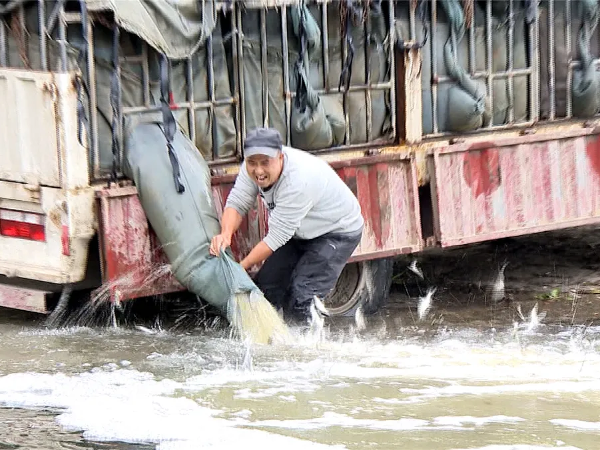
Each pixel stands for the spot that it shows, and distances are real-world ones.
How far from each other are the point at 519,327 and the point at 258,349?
7.48 ft

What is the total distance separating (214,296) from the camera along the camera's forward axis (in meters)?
12.7

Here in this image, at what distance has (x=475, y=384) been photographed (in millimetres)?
11614

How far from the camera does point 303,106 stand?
13.9m

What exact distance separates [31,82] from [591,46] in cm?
504

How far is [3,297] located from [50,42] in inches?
68.9

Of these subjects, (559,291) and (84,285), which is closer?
(84,285)

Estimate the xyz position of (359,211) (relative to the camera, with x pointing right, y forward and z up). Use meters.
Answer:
(0.36, 13.29, 0.08)

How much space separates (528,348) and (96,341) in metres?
2.61

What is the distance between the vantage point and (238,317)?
1275 cm

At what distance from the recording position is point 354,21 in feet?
46.3

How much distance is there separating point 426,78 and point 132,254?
2.93m

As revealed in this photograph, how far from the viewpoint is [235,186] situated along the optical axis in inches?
505

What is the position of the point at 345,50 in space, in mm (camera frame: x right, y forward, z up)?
(292, 14187, 1122)

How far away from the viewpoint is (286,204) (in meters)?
12.4

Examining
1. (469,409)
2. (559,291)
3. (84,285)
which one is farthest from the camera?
(559,291)

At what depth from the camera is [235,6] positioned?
13.4 metres

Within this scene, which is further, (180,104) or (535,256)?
(535,256)

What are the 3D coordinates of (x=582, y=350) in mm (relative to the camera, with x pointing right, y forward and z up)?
(1669, 13009, -742)

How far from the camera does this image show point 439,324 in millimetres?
14614

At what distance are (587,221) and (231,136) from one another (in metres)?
3.25

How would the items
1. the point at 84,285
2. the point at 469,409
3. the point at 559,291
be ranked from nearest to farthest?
the point at 469,409 → the point at 84,285 → the point at 559,291
